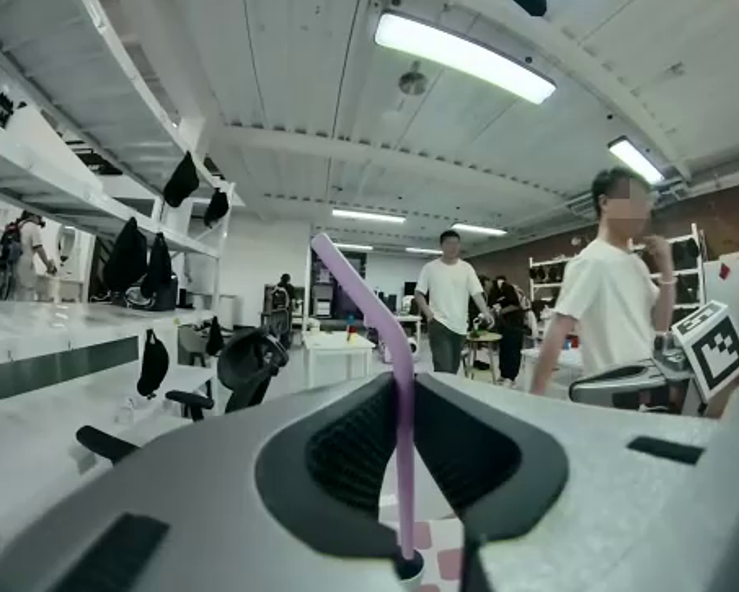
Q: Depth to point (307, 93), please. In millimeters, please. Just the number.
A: 1665
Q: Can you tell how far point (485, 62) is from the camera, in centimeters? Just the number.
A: 87.5
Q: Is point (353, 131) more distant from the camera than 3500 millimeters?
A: no
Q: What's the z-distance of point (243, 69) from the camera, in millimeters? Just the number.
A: 1349
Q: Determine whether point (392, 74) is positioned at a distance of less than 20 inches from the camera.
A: no
